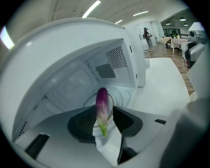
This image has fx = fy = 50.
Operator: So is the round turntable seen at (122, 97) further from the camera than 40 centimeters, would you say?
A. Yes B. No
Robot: B
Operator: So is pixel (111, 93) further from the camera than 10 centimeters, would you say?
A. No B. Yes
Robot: B
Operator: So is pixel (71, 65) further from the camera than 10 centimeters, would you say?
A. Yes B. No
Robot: A
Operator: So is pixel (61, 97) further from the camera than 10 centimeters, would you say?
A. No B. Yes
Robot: B
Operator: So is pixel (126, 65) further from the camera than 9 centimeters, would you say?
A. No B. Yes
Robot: B
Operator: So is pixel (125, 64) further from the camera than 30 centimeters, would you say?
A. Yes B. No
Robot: B
